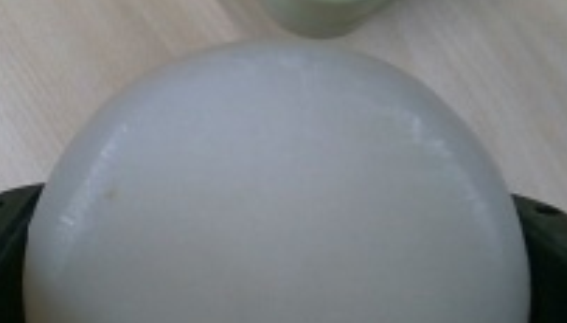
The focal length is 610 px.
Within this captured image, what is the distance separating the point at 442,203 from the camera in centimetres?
7.6

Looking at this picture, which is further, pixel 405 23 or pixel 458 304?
pixel 405 23

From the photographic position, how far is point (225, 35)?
18.5 cm

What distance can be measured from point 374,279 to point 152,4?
135 mm

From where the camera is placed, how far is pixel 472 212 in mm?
77

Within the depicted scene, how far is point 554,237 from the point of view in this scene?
8.5cm

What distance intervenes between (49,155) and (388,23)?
11.0 cm

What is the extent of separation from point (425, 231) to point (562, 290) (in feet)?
0.067

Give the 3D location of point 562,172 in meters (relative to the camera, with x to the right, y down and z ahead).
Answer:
(0.082, 0.004, 0.195)

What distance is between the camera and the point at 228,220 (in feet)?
0.234

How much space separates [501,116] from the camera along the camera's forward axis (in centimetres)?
19.3

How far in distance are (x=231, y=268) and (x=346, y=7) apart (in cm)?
10.5

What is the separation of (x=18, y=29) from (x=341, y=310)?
0.488ft

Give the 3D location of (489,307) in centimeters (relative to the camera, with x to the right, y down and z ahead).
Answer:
(2.5, 1.8, 7.8)

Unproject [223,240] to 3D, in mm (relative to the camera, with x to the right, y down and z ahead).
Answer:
(-7, 9, 71)

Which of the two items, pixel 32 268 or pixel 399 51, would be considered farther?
pixel 399 51

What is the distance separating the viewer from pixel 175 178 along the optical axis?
71 millimetres

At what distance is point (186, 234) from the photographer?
7.1 centimetres

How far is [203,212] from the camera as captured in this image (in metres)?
0.071

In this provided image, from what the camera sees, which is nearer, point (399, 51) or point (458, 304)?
point (458, 304)
